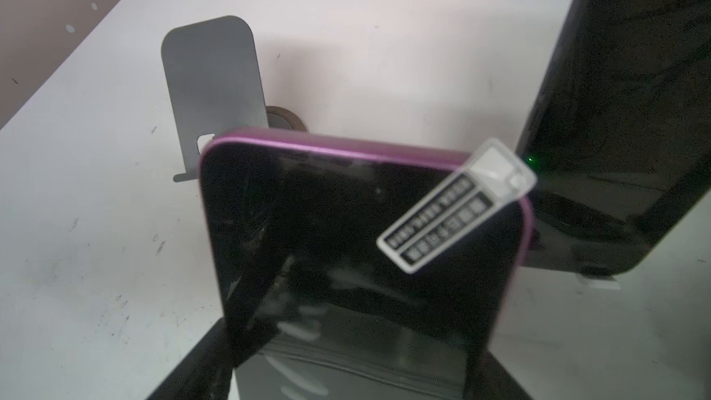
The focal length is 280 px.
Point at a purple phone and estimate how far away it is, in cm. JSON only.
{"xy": [356, 341], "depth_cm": 7.3}
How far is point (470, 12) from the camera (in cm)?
30.2
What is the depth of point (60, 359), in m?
0.210
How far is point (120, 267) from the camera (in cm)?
23.4
